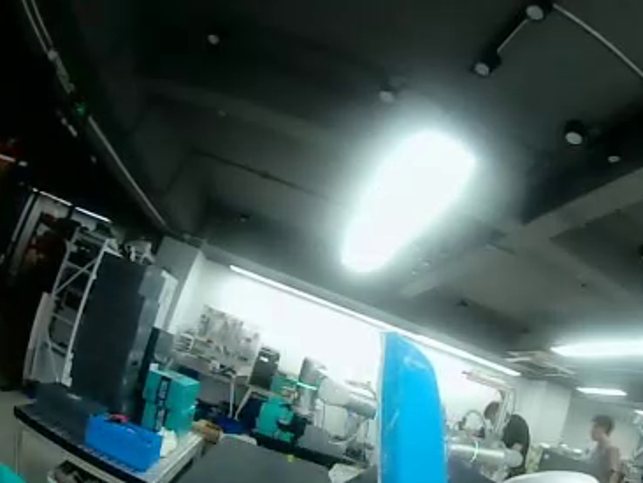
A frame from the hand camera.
In this image, which is closer: point (278, 373) or point (164, 113)?
Point (164, 113)

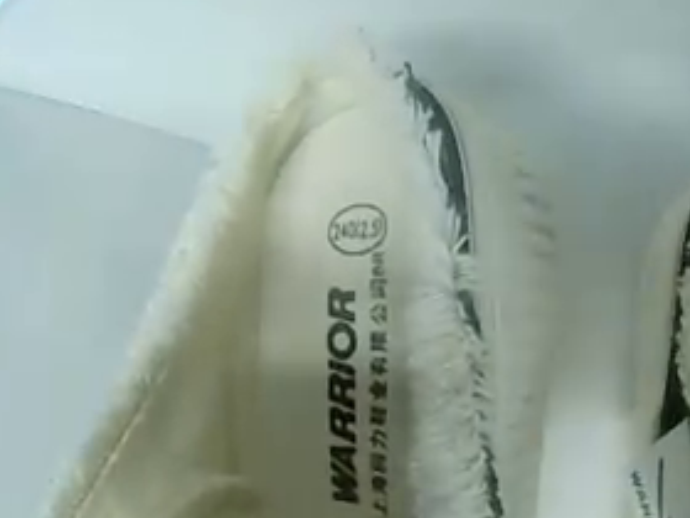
In this image, which is closer: point (494, 104) or point (183, 183)?
Point (494, 104)

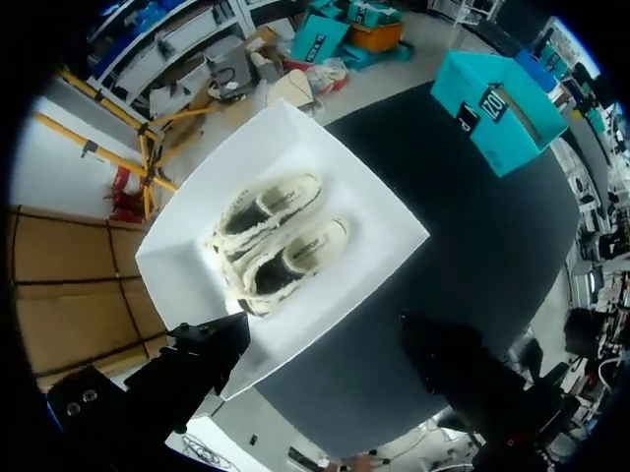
In this image, which is closer: the shoes at (277, 246) or point (343, 285)?
The shoes at (277, 246)

